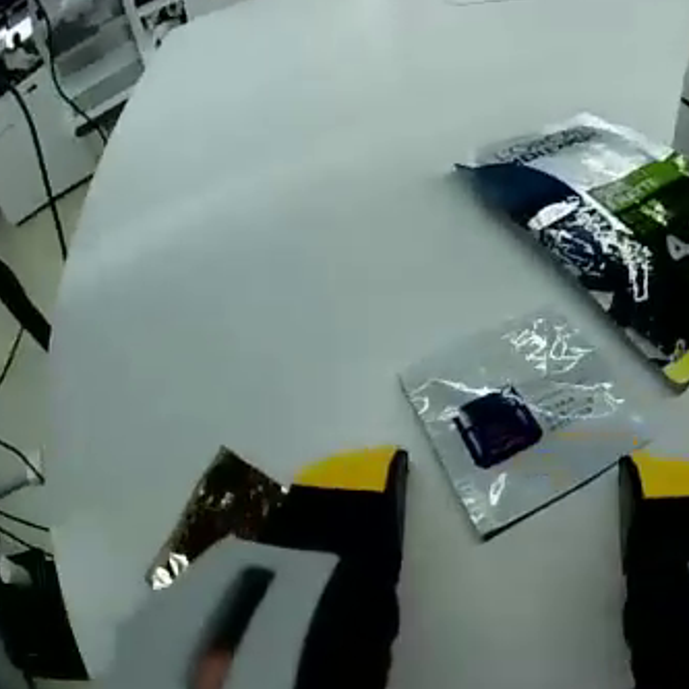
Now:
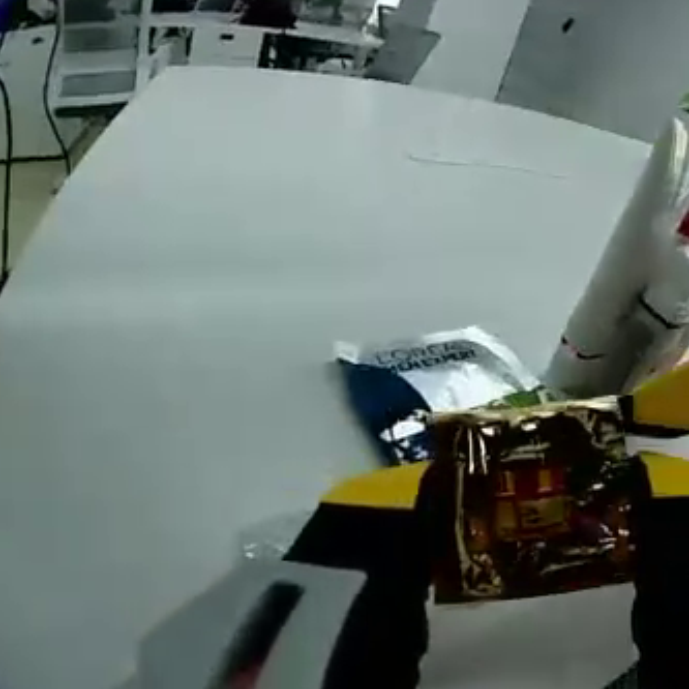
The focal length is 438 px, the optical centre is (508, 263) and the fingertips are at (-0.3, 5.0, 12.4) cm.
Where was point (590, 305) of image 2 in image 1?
out of view
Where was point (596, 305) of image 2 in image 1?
out of view
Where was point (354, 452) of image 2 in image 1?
[500, 248]
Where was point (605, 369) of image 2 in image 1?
out of view
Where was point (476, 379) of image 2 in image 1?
[609, 155]
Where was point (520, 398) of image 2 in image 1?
[658, 167]
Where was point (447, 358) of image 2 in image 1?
[571, 143]
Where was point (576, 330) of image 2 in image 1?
out of view
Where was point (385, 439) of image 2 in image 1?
[533, 227]
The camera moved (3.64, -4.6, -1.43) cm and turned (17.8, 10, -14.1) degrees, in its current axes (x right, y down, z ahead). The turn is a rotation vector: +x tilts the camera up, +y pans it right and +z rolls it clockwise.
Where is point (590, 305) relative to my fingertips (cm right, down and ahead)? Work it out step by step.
Match in image 1: out of view, so can't triangulate
Depth by eye ≈ 25.5 cm
Right of the camera = (x - centre x) · depth / focal length = (590 - 508) · 25.5 / 438 = 4.8 cm
Down from the camera = (y - centre y) · depth / focal length = (305 - 263) · 25.5 / 438 = 2.4 cm
From the fingertips = (right, down, depth) - fingertips = (4.8, 2.4, 25.5) - (-0.3, 5.0, 12.4) = (5.1, -2.6, 13.1) cm
If I closed now, would that point be between the fingertips? no
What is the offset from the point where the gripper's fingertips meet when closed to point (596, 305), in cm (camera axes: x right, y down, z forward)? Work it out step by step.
Match in image 1: out of view, so can't triangulate
Depth by eye ≈ 25.2 cm
Right of the camera = (x - centre x) · depth / focal length = (596 - 508) · 25.2 / 438 = 5.1 cm
Down from the camera = (y - centre y) · depth / focal length = (305 - 263) · 25.2 / 438 = 2.4 cm
From the fingertips = (right, down, depth) - fingertips = (5.1, 2.4, 25.2) - (-0.3, 5.0, 12.4) = (5.4, -2.6, 12.8) cm
If I closed now, would that point be between the fingertips? no
